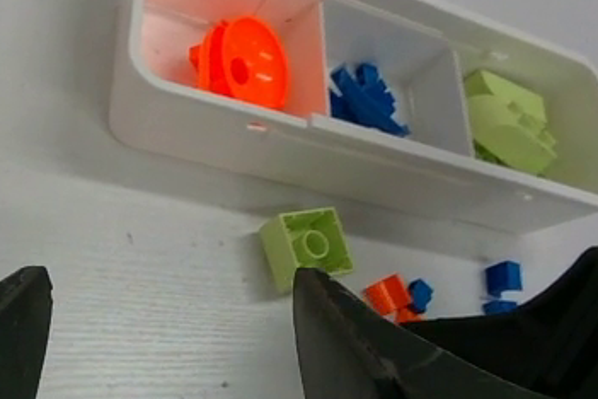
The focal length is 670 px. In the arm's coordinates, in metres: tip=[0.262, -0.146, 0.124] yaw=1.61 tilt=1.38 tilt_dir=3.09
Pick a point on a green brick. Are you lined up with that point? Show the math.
Green brick: pixel (299, 237)
Spot straight below the gripper: (60, 388)
Gap right in the image: about 0.097 m
Gap up in the image: about 0.070 m
Image right, in the arm's axes = (cos(yaw), sin(yaw)) = (cos(1.61), sin(1.61)) = (-0.039, 0.999)
Image up, in the arm's axes = (-sin(yaw), cos(yaw)) = (-0.999, -0.039)
Move = gap right * image right + gap up * image up = 0.097 * (-0.039, 0.999) + 0.070 * (-0.999, -0.039) = (-0.074, 0.094) m
New position = tip + move = (0.262, -0.146) + (-0.074, 0.094) = (0.188, -0.052) m
Length of the move = sqrt((-0.074)^2 + 0.094^2) = 0.120 m
Lined up (within 0.02 m)? 0.120 >= 0.02, so no
